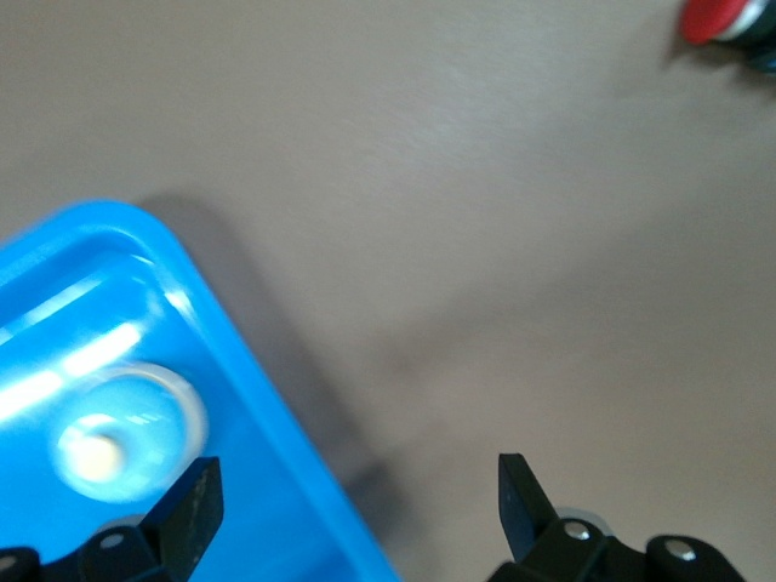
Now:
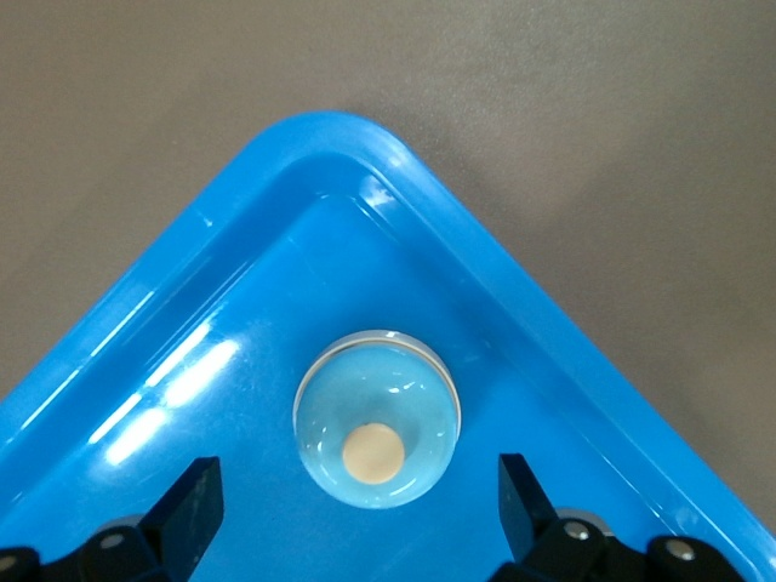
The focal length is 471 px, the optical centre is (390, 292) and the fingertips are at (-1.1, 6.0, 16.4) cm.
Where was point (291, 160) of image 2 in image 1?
[91, 231]
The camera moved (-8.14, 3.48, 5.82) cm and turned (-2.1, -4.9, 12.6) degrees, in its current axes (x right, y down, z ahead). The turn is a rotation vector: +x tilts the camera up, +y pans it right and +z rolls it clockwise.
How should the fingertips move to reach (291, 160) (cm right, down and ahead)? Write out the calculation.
Match in image 1: (91, 231)
Lens distortion: small
Without the rotation = (91, 231) rotated by (2.1, 4.9, -12.6) degrees = (136, 276)
Shift in x = 136 - 291 = -155 px
Pixels from centre = 136 - 390 = -254 px
Depth = (focal length · move right - pixels from centre · move ahead) / shift = (471 · (-8.14) - (-254) · 5.82) / (-155) = (-3833.94 - (-1478.28)) / (-155) = -2355.66 / (-155) = 15.2 cm
Right of the camera = (x - centre x) · depth / focal length = (291 - 390) · 15.2 / 471 = -3.2 cm
Down from the camera = (y - centre y) · depth / focal length = (160 - 292) · 15.2 / 471 = -4.3 cm
From the fingertips = (right, down, depth) - fingertips = (-3.2, -4.3, 15.2) - (-1.1, 6.0, 16.4) = (-2.1, -10.3, -1.2) cm
Would the fingertips close on that exact spot? no
